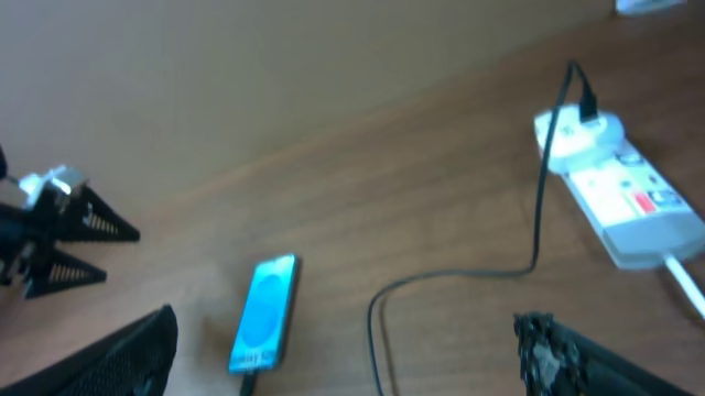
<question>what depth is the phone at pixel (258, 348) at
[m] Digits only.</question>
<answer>0.394</answer>
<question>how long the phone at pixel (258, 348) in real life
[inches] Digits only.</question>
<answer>5.8</answer>
